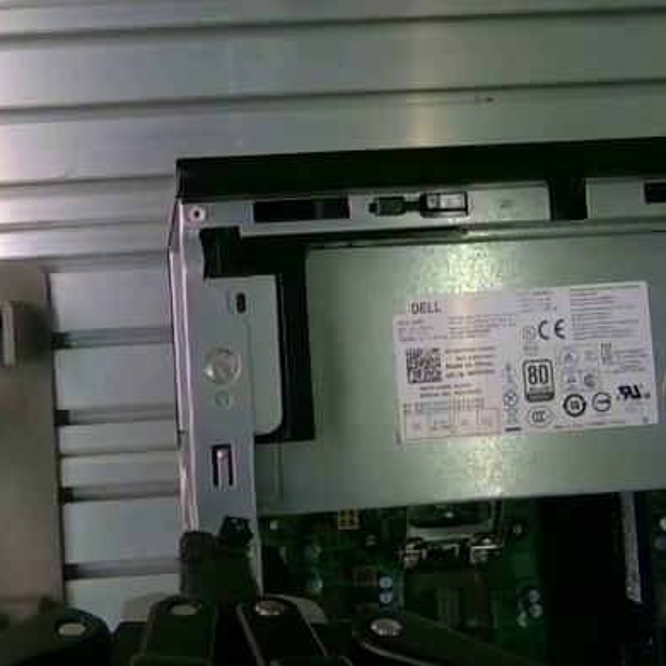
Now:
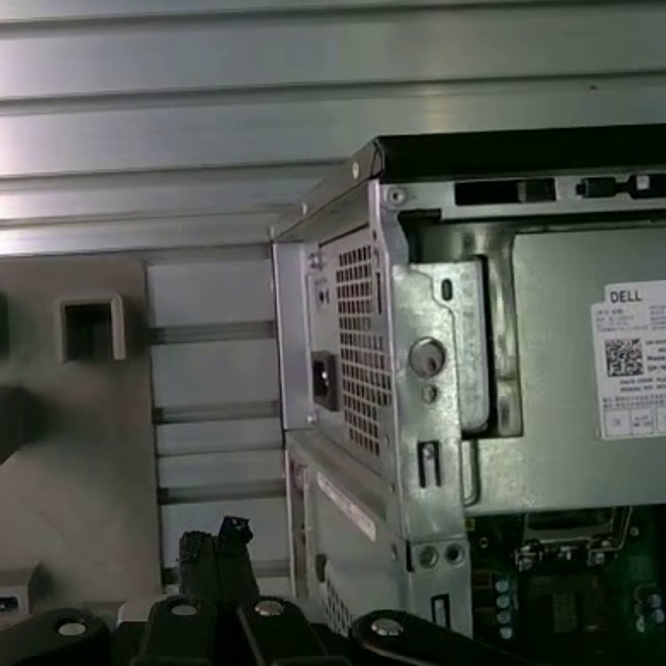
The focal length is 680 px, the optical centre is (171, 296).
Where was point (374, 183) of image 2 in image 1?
[179, 202]
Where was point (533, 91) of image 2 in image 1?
[427, 103]
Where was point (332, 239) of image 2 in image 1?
hidden
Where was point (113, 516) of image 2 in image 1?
[15, 514]
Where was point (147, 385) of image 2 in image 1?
[49, 388]
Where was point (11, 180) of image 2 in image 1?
out of view
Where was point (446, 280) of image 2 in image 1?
[240, 294]
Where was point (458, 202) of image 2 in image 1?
[257, 220]
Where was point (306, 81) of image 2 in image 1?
[205, 94]
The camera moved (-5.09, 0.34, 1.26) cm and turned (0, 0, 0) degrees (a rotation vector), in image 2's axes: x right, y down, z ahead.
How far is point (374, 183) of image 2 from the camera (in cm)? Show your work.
In image 1: (179, 202)
Lens distortion: small
Without the rotation = (179, 202) rotated by (0, 0, 0) degrees = (179, 202)
Disparity in x = 179 − 374 = -195 px
Pixels from centre = 179 − 171 = 8 px
Depth = (focal length × move right − pixels from centre × move ahead) / disparity = (680 × (-5.09) − 8 × 1.26) / (-195) = (-3461.2 − 10.08) / (-195) = -3471.28 / (-195) = 17.8 cm
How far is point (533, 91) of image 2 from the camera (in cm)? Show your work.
In image 1: (427, 103)
Lens distortion: small
Without the rotation = (427, 103) rotated by (0, 0, 0) degrees = (427, 103)
Disparity in x = 427 − 533 = -106 px
Pixels from centre = 427 − 171 = 256 px
Depth = (focal length × move right − pixels from centre × move ahead) / disparity = (680 × (-5.09) − 256 × 1.26) / (-106) = (-3461.2 − 322.56) / (-106) = -3783.76 / (-106) = 35.7 cm
